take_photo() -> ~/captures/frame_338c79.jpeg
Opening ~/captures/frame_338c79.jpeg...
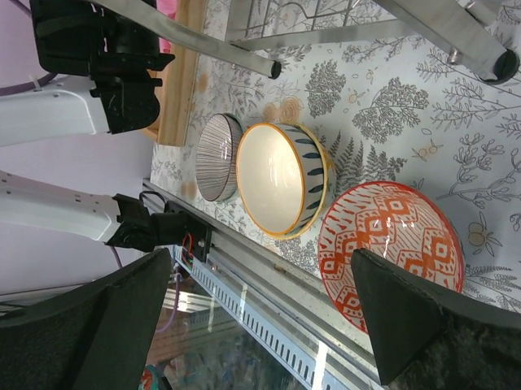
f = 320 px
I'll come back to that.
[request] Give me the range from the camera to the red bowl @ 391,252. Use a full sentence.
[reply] The red bowl @ 391,252 appears at a camera distance of 0.279 m.
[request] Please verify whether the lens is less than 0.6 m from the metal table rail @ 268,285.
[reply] yep
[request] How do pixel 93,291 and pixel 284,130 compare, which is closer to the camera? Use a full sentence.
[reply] Between pixel 284,130 and pixel 93,291, the nearer to the camera turns out to be pixel 93,291.
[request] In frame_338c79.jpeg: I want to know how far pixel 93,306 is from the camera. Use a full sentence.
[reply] In camera coordinates, pixel 93,306 has a depth of 0.069 m.
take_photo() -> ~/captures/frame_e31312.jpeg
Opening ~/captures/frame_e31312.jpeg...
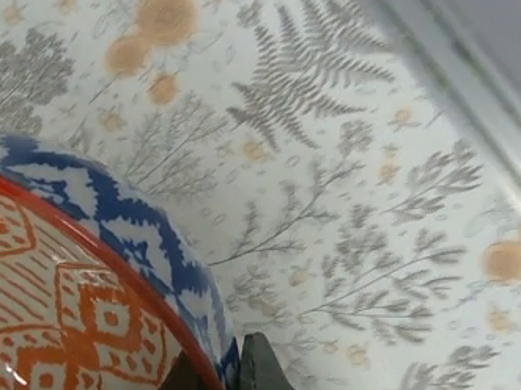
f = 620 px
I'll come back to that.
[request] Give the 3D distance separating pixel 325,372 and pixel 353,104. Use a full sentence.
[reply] The distance of pixel 325,372 from pixel 353,104 is about 0.192 m.
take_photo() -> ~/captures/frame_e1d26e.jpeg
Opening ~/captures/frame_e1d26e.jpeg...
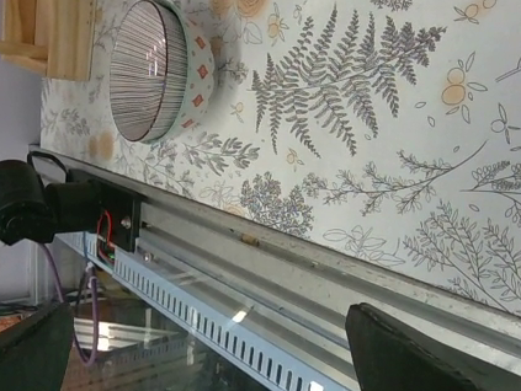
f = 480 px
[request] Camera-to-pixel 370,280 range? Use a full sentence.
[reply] The z-distance from the camera to pixel 370,280 is 0.322 m.
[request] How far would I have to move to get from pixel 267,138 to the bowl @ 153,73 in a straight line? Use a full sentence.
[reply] distance from pixel 267,138 to the bowl @ 153,73 is roughly 0.138 m
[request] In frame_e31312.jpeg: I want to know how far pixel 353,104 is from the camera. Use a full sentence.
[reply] The distance between the lens and pixel 353,104 is 0.455 m.
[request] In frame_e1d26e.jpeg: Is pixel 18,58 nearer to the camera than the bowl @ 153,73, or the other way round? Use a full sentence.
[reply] Of the bowl @ 153,73 and pixel 18,58, the shallower in depth is the bowl @ 153,73.
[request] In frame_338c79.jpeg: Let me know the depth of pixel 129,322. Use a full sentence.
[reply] The camera's distance to pixel 129,322 comes out to 0.079 m.
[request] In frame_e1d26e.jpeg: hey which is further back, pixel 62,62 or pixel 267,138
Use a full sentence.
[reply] Of pixel 62,62 and pixel 267,138, the one sitting further away is pixel 62,62.
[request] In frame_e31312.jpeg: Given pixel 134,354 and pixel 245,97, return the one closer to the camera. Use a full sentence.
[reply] Pixel 134,354 and pixel 245,97 differ in depth, and the closer of them is pixel 134,354.
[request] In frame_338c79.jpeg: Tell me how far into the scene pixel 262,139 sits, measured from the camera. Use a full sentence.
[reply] From the look of it, pixel 262,139 is 0.326 m from the camera.
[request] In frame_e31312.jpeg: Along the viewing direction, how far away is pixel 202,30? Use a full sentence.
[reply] From where the picture was taken, pixel 202,30 is about 0.470 m away.
